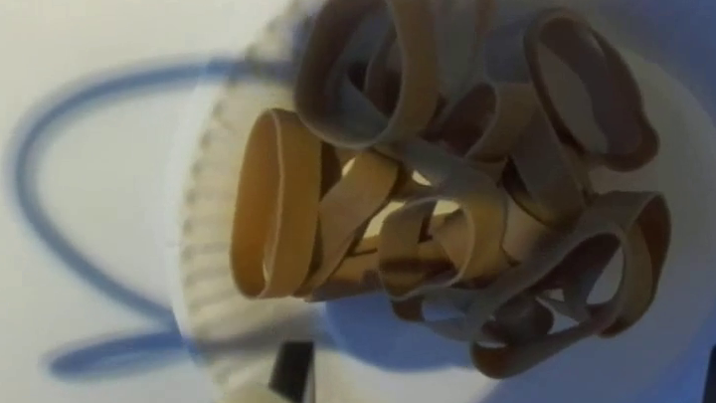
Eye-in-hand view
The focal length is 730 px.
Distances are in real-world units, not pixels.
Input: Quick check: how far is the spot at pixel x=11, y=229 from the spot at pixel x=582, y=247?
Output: ~176 mm
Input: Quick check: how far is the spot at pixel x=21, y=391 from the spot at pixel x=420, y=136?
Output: ~176 mm
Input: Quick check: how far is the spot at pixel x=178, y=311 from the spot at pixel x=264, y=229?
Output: ~46 mm
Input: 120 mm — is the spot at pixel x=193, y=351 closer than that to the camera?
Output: no
